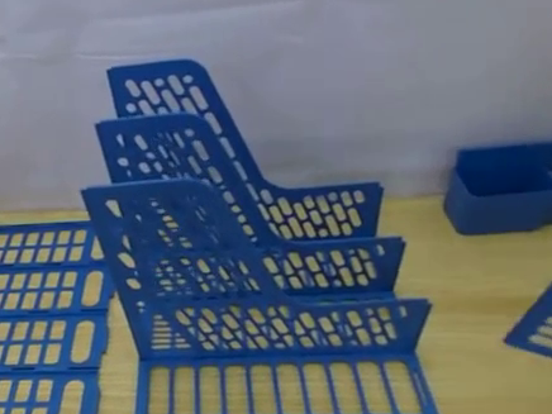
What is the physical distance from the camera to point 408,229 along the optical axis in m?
0.729

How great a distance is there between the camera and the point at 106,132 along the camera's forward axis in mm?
449

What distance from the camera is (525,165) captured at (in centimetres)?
67.7

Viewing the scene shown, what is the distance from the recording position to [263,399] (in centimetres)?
52.9

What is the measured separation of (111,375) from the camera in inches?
21.40

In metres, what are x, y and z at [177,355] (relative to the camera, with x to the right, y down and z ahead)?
(-0.093, 0.158, 0.562)

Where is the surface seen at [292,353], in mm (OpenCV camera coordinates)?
(14, 149, 559)

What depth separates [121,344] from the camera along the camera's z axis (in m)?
0.571

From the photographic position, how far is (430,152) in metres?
0.713

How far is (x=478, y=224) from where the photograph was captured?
0.679 metres

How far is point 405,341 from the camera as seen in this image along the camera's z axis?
56.1 centimetres
